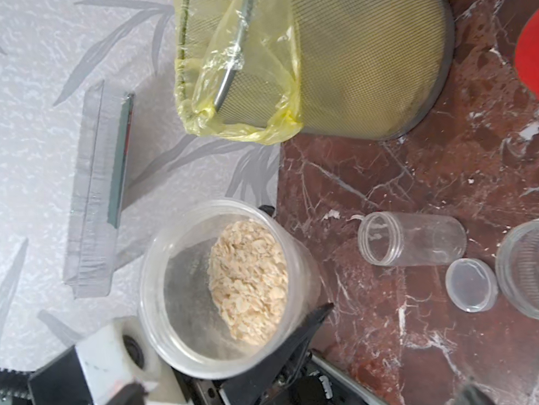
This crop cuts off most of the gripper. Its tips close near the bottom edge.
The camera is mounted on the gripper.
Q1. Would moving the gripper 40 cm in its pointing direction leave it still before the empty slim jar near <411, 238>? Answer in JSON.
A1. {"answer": false}

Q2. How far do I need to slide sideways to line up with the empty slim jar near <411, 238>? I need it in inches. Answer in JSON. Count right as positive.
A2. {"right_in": 4.6}

